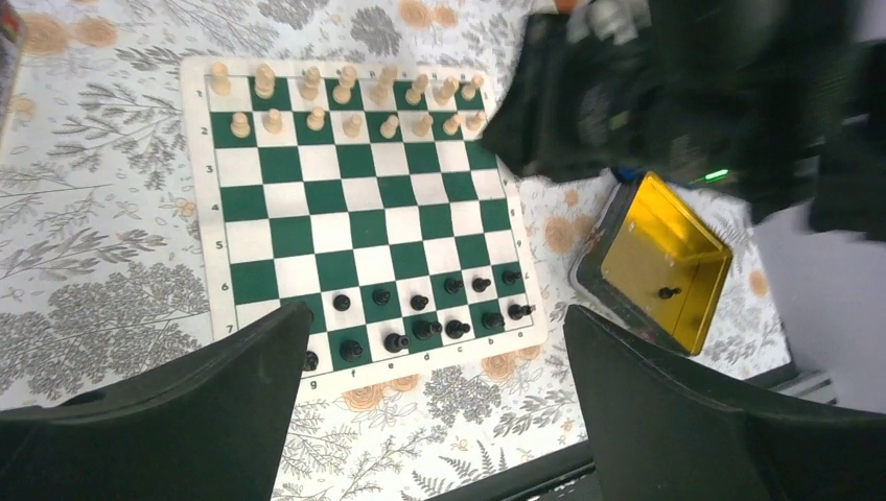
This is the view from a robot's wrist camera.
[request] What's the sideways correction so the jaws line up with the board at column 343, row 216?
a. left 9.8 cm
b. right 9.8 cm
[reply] a.
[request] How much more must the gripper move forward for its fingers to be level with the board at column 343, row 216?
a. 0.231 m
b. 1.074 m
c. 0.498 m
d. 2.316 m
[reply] a.
